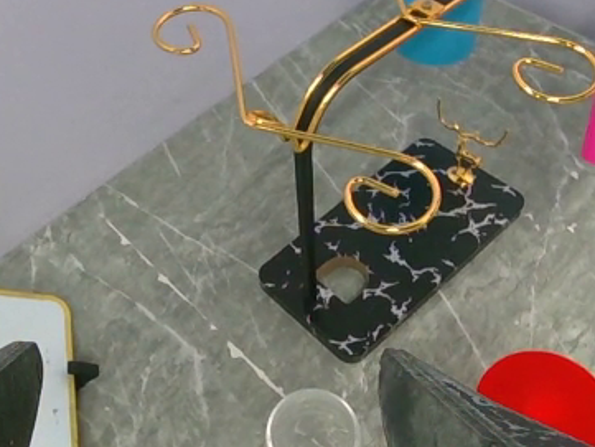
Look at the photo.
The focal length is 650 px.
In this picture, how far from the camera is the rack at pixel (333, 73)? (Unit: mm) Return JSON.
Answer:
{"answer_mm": 446}
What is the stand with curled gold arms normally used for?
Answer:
Hanging mugs or cups
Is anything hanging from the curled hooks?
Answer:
No, the curled hooks are empty.
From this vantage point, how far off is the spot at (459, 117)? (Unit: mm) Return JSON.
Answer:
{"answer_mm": 807}
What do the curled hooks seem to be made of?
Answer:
Shiny gold-coloured metal
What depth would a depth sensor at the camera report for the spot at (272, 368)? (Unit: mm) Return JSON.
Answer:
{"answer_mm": 619}
